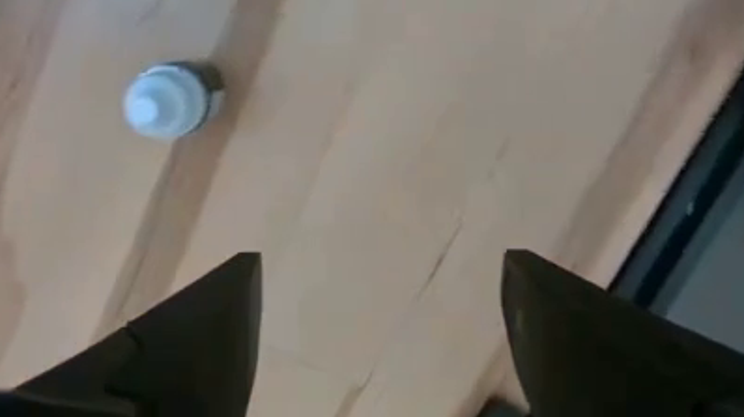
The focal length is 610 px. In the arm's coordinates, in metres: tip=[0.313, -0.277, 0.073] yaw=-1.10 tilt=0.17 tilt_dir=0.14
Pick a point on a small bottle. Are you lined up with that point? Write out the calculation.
Small bottle: at (174, 92)
Where the gripper would land: (351, 190)
Offset right in the picture ≈ -0.045 m
Offset up in the picture ≈ 0.032 m
Picture right, in the arm's axes = (cos(yaw), sin(yaw)) = (cos(-1.10), sin(-1.10)) = (0.454, -0.891)
Picture up, in the arm's axes = (-sin(yaw), cos(yaw)) = (0.891, 0.454)
Move = offset right * picture right + offset up * picture up = -0.045 * (0.454, -0.891) + 0.032 * (0.891, 0.454) = (0.008, 0.055) m
Goal = tip + move = (0.313, -0.277) + (0.008, 0.055) = (0.321, -0.222) m
Distance to move = sqrt(0.008^2 + 0.055^2) = 0.056 m
Lined up (within 0.02 m)? 0.056 >= 0.02, so no
